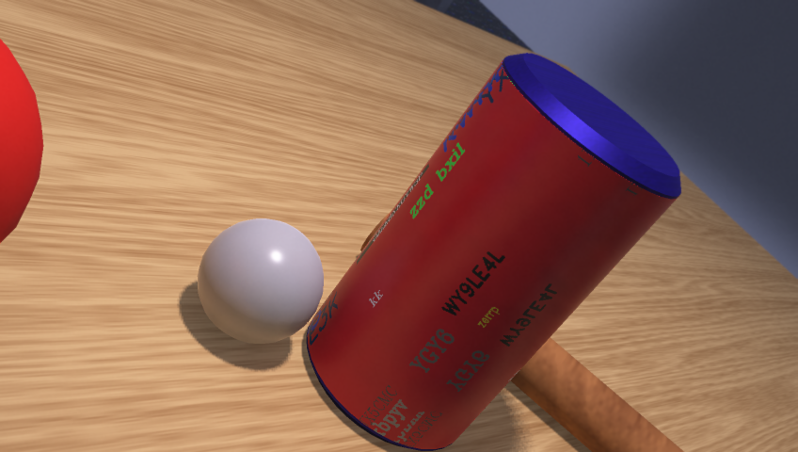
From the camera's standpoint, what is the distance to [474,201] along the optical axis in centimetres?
23.7

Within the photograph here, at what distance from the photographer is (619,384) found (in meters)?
0.41

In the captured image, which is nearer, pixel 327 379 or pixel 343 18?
pixel 327 379

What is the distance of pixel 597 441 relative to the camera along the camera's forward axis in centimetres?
33.4

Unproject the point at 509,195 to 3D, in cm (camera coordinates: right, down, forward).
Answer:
(3.1, -0.8, 23.2)

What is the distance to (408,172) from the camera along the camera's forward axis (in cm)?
46.9

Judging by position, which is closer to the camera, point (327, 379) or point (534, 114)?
point (534, 114)

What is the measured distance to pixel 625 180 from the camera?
0.22m

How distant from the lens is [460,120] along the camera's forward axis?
0.834 ft

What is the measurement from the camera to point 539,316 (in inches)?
9.78

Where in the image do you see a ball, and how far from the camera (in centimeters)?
(260, 281), 24.8 centimeters

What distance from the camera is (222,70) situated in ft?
1.41

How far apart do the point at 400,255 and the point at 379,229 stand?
2.2 cm

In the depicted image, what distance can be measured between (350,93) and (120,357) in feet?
1.01

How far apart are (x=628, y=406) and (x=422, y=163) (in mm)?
205

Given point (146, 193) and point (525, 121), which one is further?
point (146, 193)

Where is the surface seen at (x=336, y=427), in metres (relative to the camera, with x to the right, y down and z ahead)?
(-0.020, 0.064, 0.266)

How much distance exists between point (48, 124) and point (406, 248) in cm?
14.5
